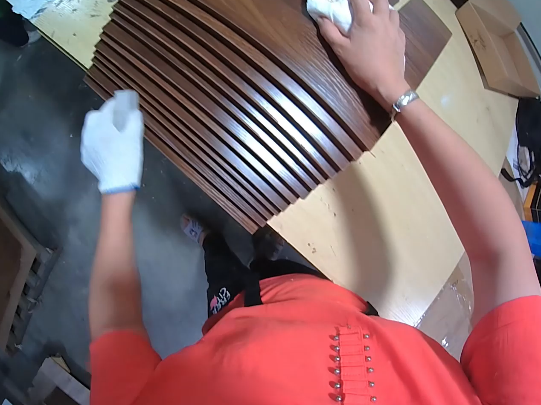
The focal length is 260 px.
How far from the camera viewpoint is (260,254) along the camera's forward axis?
50.84 inches

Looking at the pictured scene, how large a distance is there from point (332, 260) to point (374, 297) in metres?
0.134

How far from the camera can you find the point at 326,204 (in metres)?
0.452

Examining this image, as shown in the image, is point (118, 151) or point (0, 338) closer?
point (118, 151)

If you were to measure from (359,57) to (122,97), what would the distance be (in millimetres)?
320

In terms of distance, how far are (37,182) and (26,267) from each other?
50.6cm

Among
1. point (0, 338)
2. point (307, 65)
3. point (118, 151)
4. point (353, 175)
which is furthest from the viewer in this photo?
point (0, 338)

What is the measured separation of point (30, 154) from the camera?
1.075 meters

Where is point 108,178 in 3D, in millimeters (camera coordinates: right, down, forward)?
(-214, -34, 301)

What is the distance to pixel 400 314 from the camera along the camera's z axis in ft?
1.631

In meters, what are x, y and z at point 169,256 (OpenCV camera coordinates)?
(-0.509, 0.276, 1.239)

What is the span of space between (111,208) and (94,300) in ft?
0.414

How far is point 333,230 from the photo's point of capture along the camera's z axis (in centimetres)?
45.6

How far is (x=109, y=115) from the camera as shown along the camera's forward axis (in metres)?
0.305

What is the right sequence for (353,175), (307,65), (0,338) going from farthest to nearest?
(0,338), (353,175), (307,65)

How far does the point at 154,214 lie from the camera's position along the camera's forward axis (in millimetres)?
1196

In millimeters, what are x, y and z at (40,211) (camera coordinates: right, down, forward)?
(-1298, 46, 1073)

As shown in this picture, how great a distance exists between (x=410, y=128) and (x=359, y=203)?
229 millimetres

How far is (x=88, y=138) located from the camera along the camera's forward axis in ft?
0.963

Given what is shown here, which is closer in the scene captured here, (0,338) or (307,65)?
(307,65)

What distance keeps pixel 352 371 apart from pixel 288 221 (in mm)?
282

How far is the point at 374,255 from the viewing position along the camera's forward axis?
0.473 metres

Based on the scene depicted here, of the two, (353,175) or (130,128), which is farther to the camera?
(353,175)
